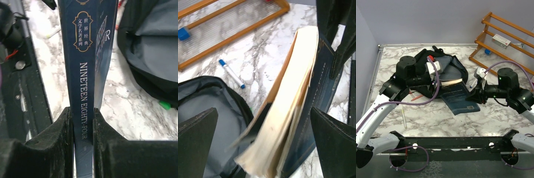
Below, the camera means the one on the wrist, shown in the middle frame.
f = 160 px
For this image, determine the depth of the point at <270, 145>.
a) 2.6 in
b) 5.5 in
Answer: b
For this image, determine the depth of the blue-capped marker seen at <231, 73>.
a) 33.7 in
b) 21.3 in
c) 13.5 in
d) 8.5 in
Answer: b
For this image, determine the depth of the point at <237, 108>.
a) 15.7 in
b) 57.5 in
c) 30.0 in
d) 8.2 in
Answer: a
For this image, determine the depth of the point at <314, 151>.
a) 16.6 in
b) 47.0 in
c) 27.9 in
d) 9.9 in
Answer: a
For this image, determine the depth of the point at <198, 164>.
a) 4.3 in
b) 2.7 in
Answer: a
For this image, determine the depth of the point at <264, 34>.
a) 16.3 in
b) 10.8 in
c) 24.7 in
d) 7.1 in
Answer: c
